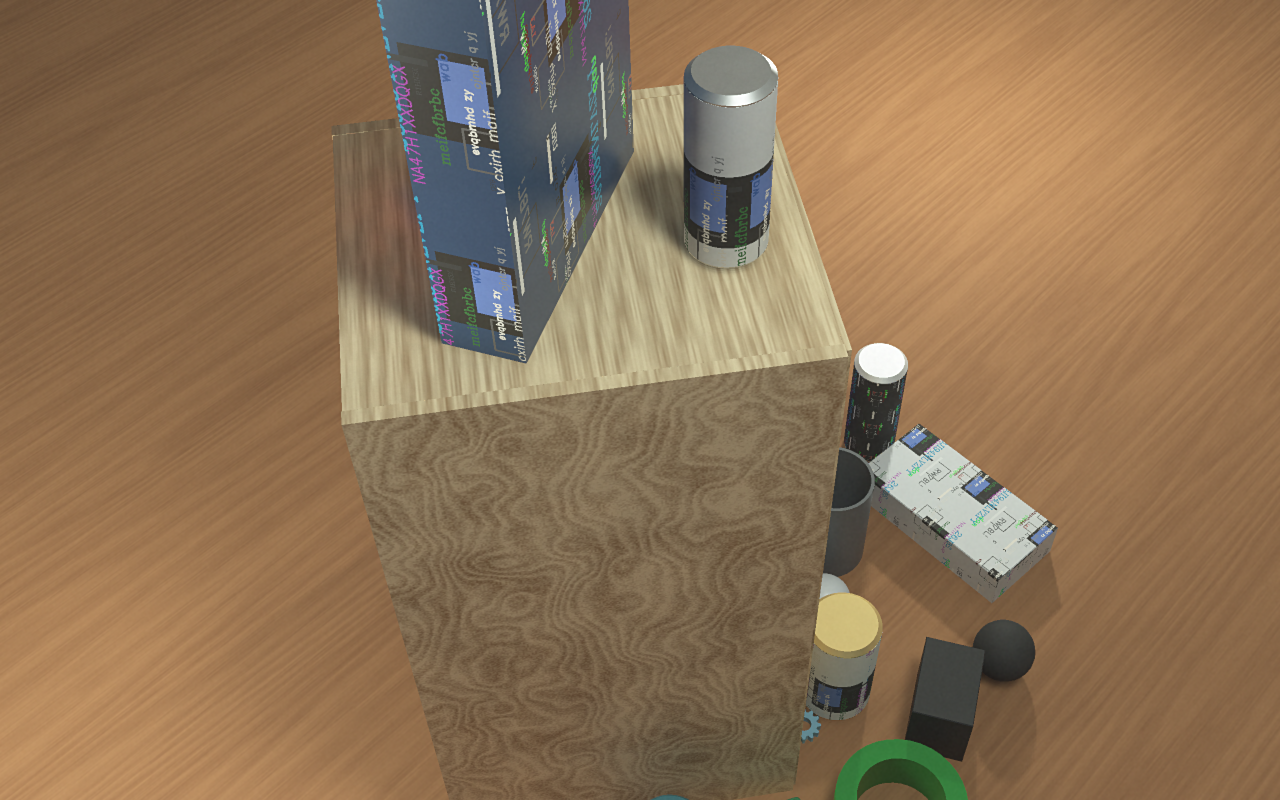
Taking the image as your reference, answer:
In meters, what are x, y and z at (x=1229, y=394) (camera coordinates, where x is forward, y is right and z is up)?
(1.587, 0.638, 0.006)

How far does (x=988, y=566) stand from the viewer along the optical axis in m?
1.404

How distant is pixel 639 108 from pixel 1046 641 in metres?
0.698

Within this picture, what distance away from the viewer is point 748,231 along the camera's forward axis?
2.899 feet

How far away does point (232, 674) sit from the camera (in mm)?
1396

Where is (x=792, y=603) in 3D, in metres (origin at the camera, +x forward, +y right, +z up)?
(1.063, 0.111, -0.148)

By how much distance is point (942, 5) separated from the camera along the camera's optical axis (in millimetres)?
2049

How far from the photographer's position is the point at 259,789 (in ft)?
4.332

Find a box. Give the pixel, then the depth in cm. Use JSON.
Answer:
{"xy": [945, 697], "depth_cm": 128.7}

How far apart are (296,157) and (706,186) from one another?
3.739ft

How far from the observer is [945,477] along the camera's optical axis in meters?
1.473

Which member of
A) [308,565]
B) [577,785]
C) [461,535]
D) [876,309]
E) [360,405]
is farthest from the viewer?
[876,309]

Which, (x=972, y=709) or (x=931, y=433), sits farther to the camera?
(x=931, y=433)

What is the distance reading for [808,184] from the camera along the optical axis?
1819 millimetres

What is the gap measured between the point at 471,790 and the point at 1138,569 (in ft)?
2.270

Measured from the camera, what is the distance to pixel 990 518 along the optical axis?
1.440 meters

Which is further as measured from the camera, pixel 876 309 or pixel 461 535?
pixel 876 309

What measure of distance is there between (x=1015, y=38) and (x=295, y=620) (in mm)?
1241
